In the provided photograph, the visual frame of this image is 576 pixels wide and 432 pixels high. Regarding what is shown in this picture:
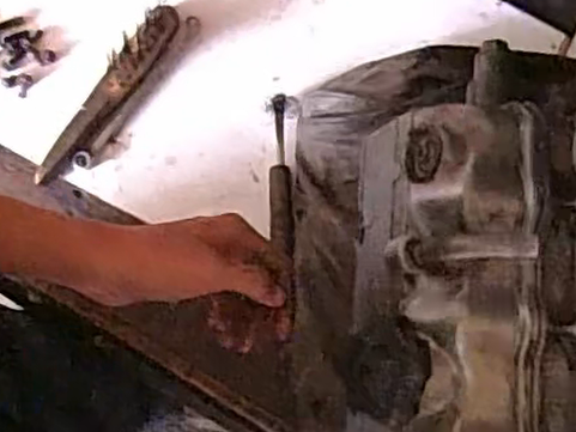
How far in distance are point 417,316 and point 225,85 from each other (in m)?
0.387

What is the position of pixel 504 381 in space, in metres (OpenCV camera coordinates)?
(0.118, 0.091, 0.441)

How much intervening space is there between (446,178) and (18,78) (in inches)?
18.56

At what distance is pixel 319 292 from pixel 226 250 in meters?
0.233

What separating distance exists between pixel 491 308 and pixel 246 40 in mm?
432

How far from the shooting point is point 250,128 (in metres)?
0.768

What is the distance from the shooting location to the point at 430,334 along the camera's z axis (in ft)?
1.470

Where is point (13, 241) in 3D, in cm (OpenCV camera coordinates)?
(-15.7, 1.5, 46.0)

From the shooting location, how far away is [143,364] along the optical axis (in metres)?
0.738

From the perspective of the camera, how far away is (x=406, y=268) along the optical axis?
469 mm

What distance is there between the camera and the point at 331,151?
2.402 feet

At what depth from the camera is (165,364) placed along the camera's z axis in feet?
2.392

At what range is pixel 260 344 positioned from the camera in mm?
708

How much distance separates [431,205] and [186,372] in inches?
13.51

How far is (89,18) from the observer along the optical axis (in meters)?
0.798

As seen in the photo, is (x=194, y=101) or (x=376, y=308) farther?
(x=194, y=101)

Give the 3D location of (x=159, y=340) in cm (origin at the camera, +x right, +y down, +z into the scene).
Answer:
(-11.8, 11.5, 73.5)

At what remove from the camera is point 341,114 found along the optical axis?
715 millimetres

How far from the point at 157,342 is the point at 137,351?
2.0 centimetres

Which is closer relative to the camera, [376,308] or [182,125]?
[376,308]
